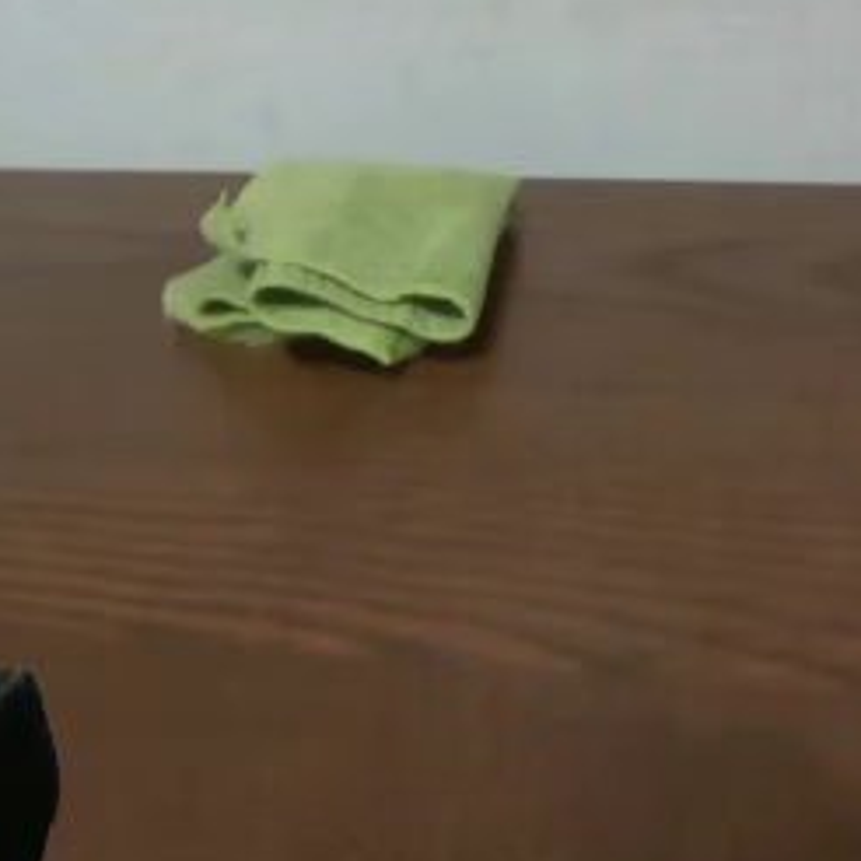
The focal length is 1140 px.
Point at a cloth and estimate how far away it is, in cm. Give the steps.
Location: (355, 243)
Edges: (203, 231), (487, 277)
Apparent size = sqrt((487 - 203)^2 + (277 - 231)^2) = 288 px
Physical size: about 11.9 cm
Depth = focal length * physical size / apparent size = 1140 * 11.9 / 288 = 47.1 cm
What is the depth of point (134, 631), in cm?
34.4
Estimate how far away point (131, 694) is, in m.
0.32
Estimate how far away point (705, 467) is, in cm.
40.5
